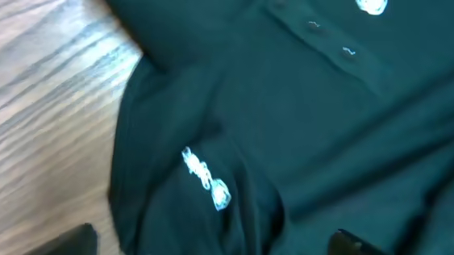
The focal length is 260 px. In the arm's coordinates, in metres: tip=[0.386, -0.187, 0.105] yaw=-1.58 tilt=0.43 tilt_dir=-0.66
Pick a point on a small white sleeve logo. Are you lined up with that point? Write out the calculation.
Small white sleeve logo: at (206, 179)
Where the gripper would land: (176, 175)
Gap right in the picture ≈ 0.022 m
Gap up in the picture ≈ -0.003 m
Picture right, in the arm's axes = (cos(yaw), sin(yaw)) = (cos(-1.58), sin(-1.58)) = (-0.009, -1.000)
Picture up, in the arm's axes = (-sin(yaw), cos(yaw)) = (1.000, -0.009)
Move = gap right · picture right + gap up · picture up = 0.022 · (-0.009, -1.000) + (-0.003) · (1.000, -0.009) = (-0.003, -0.022) m
New position = tip + move = (0.386, -0.187) + (-0.003, -0.022) = (0.383, -0.209) m
Length of the move = √((-0.003)² + (-0.022)²) = 0.022 m
Lined up (within 0.02 m)? 0.022 ≥ 0.02, so no
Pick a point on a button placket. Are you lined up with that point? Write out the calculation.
Button placket: at (331, 40)
Where the gripper would land: (176, 175)
Gap right in the picture ≈ 0.134 m
Gap up in the picture ≈ 0.109 m
Picture right, in the arm's axes = (cos(yaw), sin(yaw)) = (cos(-1.58), sin(-1.58)) = (-0.009, -1.000)
Picture up, in the arm's axes = (-sin(yaw), cos(yaw)) = (1.000, -0.009)
Move = gap right · picture right + gap up · picture up = 0.134 · (-0.009, -1.000) + 0.109 · (1.000, -0.009) = (0.108, -0.135) m
New position = tip + move = (0.386, -0.187) + (0.108, -0.135) = (0.494, -0.322) m
Length of the move = √(0.108² + (-0.135)²) = 0.173 m
Lined up (within 0.02 m)? 0.173 ≥ 0.02, so no
